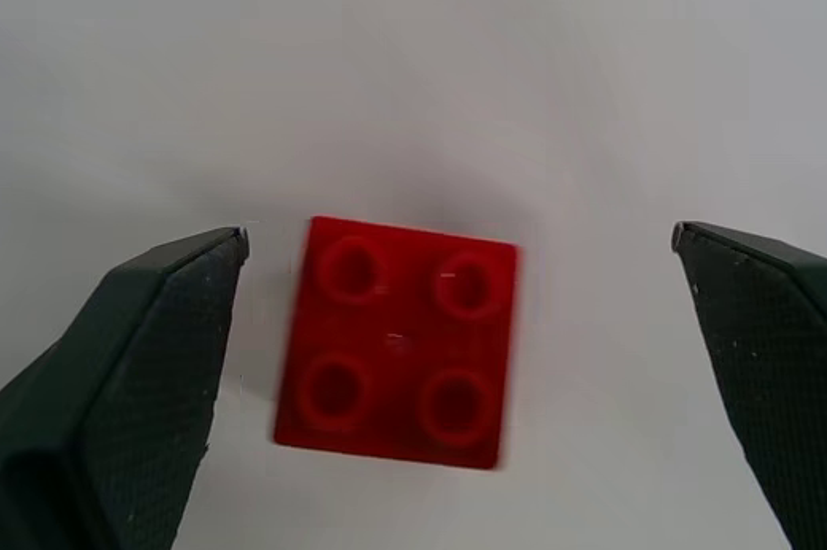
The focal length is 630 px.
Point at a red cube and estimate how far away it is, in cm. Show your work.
Position in the image: (399, 339)
Edges: (384, 456), (415, 231)
Size in pixels = √((415 − 384)² + (456 − 231)²) = 227 px
Physical size ≈ 3.3 cm
Distance = focal length × physical size ÷ size in pixels = 630 × 3.3 ÷ 227 = 9.2 cm
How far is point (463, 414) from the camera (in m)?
0.091
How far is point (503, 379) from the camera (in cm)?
9.2
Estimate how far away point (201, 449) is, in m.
0.081
